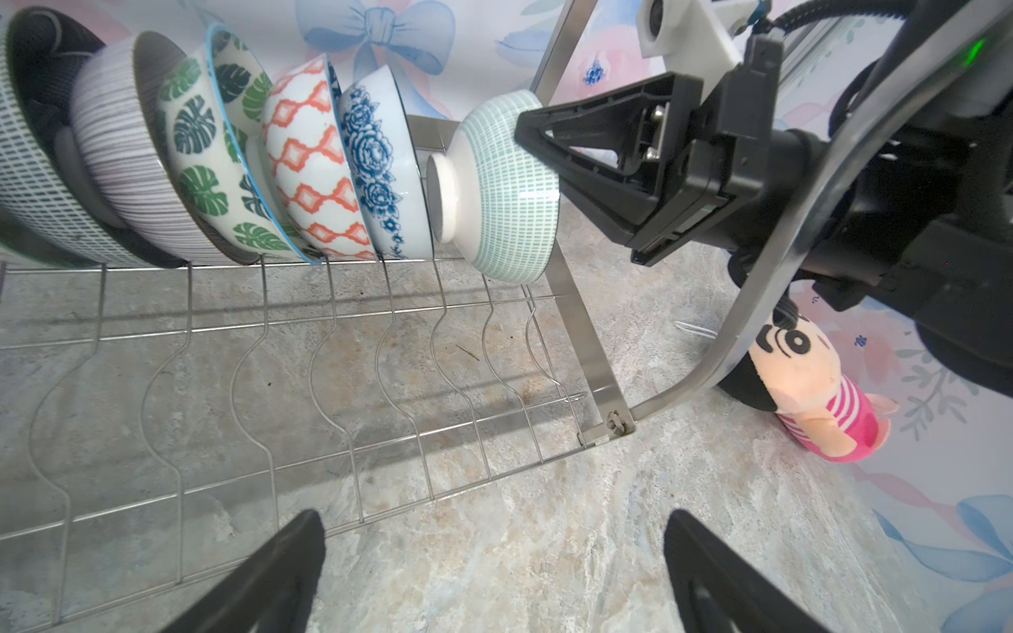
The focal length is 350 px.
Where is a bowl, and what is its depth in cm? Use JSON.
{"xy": [494, 190], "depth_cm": 19.4}
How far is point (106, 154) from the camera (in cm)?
15.4
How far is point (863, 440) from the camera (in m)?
0.340
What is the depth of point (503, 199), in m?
0.194
